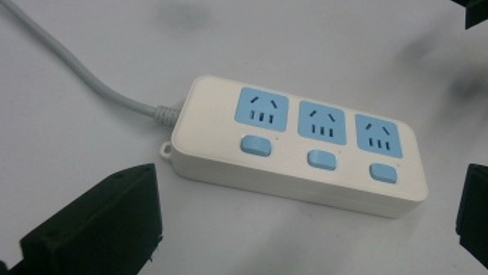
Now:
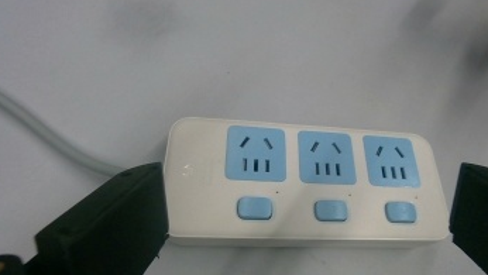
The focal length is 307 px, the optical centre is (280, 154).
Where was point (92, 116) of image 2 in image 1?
[127, 73]
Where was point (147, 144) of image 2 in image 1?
[169, 100]
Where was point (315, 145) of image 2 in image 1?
[313, 113]
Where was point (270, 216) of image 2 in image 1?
[268, 154]
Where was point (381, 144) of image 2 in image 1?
[370, 122]
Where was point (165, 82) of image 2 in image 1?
[193, 61]
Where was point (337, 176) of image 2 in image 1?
[330, 137]
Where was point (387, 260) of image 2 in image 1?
[369, 224]
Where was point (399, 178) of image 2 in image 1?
[384, 148]
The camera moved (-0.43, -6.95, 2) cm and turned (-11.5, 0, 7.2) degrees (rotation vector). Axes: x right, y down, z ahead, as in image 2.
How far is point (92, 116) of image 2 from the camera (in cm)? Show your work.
In image 1: (127, 73)
Lens distortion: small
With the camera's turn undone = (127, 73) rotated by (11.5, 0, -7.2) degrees = (103, 25)
Parallax in y = 25 − 116 = -91 px
Pixels from centre = 25 − 154 = -129 px
Depth = (focal length × move down − pixels from centre × move ahead) ÷ parallax = (307 × (-6.95) − (-129) × 2) ÷ (-91) = (-2133.65 − (-258)) ÷ (-91) = -1875.65 ÷ (-91) = 20.6 cm
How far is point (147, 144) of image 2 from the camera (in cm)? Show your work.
In image 1: (169, 100)
Lens distortion: small
With the camera's turn undone = (169, 100) rotated by (11.5, 0, -7.2) degrees = (153, 49)
Parallax in y = 49 − 144 = -95 px
Pixels from centre = 49 − 154 = -105 px
Depth = (focal length × move down − pixels from centre × move ahead) ÷ parallax = (307 × (-6.95) − (-105) × 2) ÷ (-95) = (-2133.65 − (-210)) ÷ (-95) = -1923.65 ÷ (-95) = 20.2 cm
